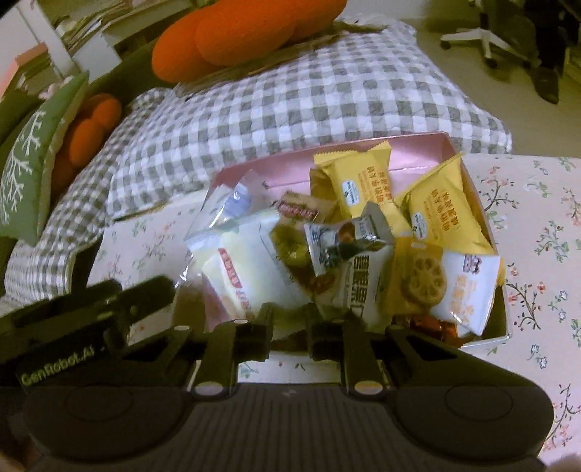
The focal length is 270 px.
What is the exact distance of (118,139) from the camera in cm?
46.5

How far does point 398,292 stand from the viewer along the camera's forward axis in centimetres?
15.3

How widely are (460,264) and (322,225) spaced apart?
9.9 cm

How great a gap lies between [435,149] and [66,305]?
1.124ft

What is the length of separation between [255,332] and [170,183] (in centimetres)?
31.7

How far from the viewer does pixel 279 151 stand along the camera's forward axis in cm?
29.9

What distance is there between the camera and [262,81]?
12.78 inches

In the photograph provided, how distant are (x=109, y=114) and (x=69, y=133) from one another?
0.114m

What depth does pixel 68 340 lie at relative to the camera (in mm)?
71

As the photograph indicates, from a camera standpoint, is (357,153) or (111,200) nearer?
(357,153)

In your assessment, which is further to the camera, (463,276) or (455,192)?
(455,192)

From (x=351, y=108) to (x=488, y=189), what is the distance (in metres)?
0.170

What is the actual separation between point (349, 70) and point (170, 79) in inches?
11.28

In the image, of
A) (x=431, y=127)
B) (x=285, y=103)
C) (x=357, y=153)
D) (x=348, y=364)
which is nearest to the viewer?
(x=348, y=364)

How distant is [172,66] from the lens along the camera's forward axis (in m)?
0.322

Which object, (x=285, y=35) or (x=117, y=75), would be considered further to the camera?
(x=117, y=75)

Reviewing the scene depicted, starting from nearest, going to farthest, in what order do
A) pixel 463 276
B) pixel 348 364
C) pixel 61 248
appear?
pixel 348 364 < pixel 463 276 < pixel 61 248

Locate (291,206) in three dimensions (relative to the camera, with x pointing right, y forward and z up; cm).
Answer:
(0.3, 21.3, 3.2)

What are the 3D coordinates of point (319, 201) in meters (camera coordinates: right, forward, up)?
(0.025, 0.206, 0.035)

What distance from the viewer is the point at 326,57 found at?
0.318 meters

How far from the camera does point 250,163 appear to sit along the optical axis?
11.03 inches

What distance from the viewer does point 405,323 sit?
154mm

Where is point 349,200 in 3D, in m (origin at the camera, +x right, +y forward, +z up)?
(0.047, 0.200, 0.035)
